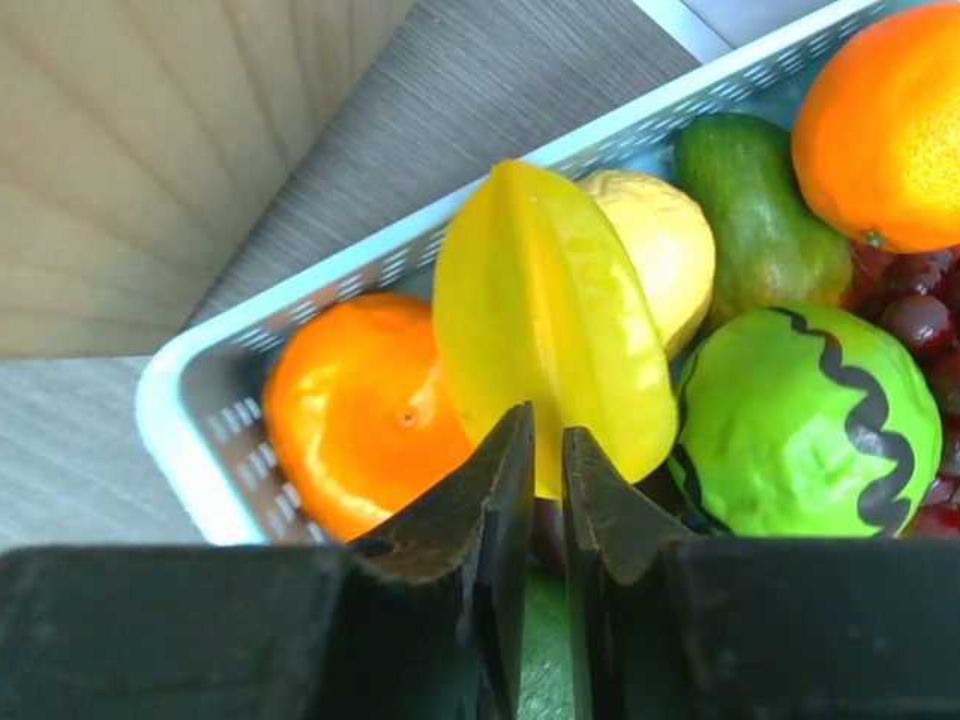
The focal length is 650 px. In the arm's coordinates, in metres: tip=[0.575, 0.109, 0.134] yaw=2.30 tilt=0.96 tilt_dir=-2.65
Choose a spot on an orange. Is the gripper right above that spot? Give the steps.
Orange: at (930, 131)
Going straight down, the gripper lands at: (533, 434)
Error right in the image ≈ 0.114 m
Error up in the image ≈ 0.084 m
Image right, in the arm's axes = (cos(yaw), sin(yaw)) = (cos(2.30), sin(2.30)) = (-0.666, 0.746)
Image up, in the arm's axes = (-sin(yaw), cos(yaw)) = (-0.746, -0.666)
Move = error right × image right + error up × image up = 0.114 × (-0.666, 0.746) + 0.084 × (-0.746, -0.666) = (-0.139, 0.029) m
New position = tip + move = (0.575, 0.109) + (-0.139, 0.029) = (0.436, 0.138) m
Length of the move = √((-0.139)² + 0.029²) = 0.142 m
Lined up (within 0.02 m)? 0.142 ≥ 0.02, so no
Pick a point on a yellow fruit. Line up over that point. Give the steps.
Yellow fruit: at (653, 210)
Going straight down, the gripper lands at: (533, 434)
Error right in the image ≈ 0.051 m
Error up in the image ≈ 0.068 m
Image right, in the arm's axes = (cos(yaw), sin(yaw)) = (cos(2.30), sin(2.30)) = (-0.666, 0.746)
Image up, in the arm's axes = (-sin(yaw), cos(yaw)) = (-0.746, -0.666)
Move = error right × image right + error up × image up = 0.051 × (-0.666, 0.746) + 0.068 × (-0.746, -0.666) = (-0.085, -0.007) m
New position = tip + move = (0.575, 0.109) + (-0.085, -0.007) = (0.490, 0.102) m
Length of the move = √((-0.085)² + (-0.007)²) = 0.085 m
Lined up already (within 0.02 m)? 0.085 ≥ 0.02, so no
